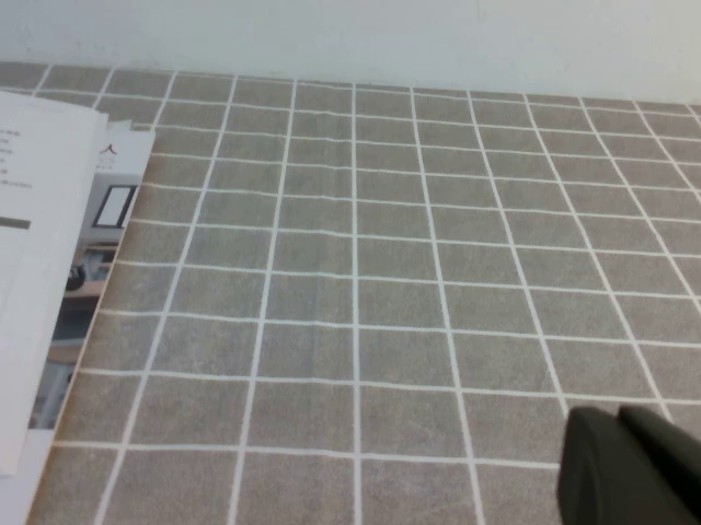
Question: Estimate the distance from the camera to the surface at (443, 27). I need it in cm. Just the number.
Answer: 53.2

Question: Estimate the distance from the camera to the surface at (347, 199). I need it in cm. Just the number.
Answer: 42.8

Question: Estimate the distance from the camera to the surface at (309, 307). I need it in cm. Just the number.
Answer: 34.6

Question: Estimate the distance from the camera to the surface at (450, 364). I need it in cm. Just the number.
Answer: 32.5

Question: Estimate the distance from the camera to the surface at (605, 453). I need it in cm. Just the number.
Answer: 9.7

